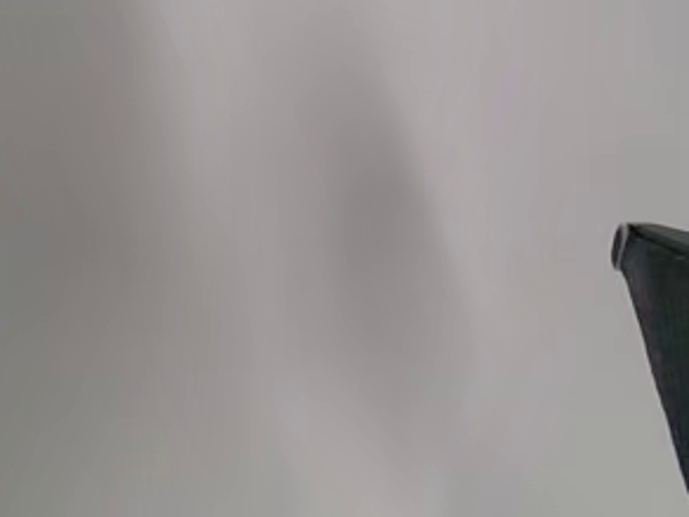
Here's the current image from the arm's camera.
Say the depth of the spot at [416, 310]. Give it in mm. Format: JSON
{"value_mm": 163}
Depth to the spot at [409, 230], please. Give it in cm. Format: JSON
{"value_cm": 17.0}
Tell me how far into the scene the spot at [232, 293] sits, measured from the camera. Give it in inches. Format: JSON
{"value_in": 6.3}
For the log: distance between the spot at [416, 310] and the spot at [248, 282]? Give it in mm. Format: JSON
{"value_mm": 29}
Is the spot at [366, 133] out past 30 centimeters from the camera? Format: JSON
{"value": false}
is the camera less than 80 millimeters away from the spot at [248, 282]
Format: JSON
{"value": false}
